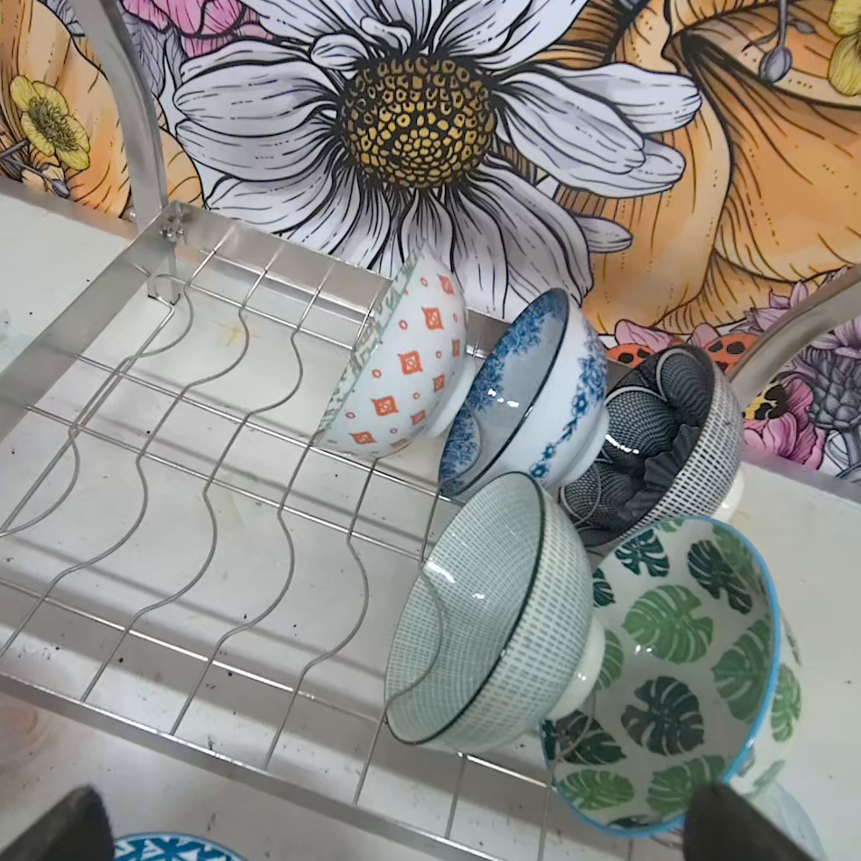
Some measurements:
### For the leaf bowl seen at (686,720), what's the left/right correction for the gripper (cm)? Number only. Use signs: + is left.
-13.0

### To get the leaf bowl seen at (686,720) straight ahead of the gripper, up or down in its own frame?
down

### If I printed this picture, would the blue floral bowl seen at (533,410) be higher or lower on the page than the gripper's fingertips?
higher

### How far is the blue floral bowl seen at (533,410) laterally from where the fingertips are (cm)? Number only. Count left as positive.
-6.4

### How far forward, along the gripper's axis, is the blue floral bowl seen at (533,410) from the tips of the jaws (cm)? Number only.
18.7

